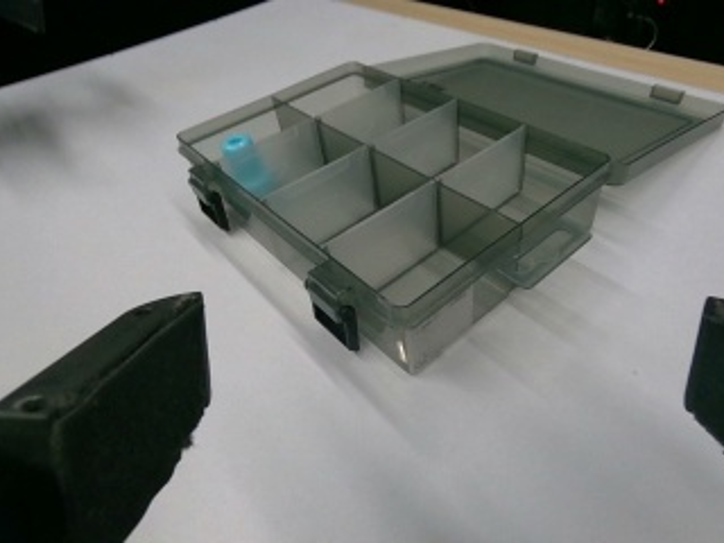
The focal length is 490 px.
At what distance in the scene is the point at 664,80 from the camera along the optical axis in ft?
1.158

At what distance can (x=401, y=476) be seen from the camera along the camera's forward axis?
16.6cm

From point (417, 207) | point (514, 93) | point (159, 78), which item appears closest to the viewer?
point (417, 207)

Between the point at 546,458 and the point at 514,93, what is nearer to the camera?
the point at 546,458

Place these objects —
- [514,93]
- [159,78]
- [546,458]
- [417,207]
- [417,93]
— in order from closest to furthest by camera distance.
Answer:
[546,458]
[417,207]
[417,93]
[514,93]
[159,78]

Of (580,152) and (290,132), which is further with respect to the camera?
(290,132)

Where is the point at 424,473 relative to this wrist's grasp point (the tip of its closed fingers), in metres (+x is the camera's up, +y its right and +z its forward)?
(-0.062, 0.004, 0.054)

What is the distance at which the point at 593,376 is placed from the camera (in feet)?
0.596

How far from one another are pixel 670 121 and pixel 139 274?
324 millimetres

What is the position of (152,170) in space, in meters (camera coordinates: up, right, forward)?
(0.070, -0.145, 0.353)

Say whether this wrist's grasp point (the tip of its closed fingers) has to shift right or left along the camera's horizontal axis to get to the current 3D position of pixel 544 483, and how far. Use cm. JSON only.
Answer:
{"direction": "right", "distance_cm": 4.2}

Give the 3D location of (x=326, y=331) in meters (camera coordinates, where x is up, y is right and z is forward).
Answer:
(-0.027, -0.015, 0.220)

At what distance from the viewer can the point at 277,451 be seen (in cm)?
18.2

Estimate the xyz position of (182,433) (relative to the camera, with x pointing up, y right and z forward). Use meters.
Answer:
(-0.026, -0.028, 0.080)

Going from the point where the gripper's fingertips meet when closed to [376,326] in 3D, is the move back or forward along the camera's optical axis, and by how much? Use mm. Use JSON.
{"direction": "forward", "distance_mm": 80}

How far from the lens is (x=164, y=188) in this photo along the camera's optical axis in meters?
0.332

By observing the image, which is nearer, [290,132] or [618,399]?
[618,399]

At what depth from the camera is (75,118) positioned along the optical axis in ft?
1.447

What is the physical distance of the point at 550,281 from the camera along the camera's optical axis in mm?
220

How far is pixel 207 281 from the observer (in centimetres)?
25.7

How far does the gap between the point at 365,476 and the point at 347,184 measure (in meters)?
0.142

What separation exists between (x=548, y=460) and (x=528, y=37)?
0.427 metres

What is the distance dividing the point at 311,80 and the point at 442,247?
0.155 metres

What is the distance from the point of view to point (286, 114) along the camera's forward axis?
306mm

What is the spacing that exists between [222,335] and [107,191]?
0.176 m

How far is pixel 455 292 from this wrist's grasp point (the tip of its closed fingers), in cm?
6.5

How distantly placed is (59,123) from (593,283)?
1.460ft
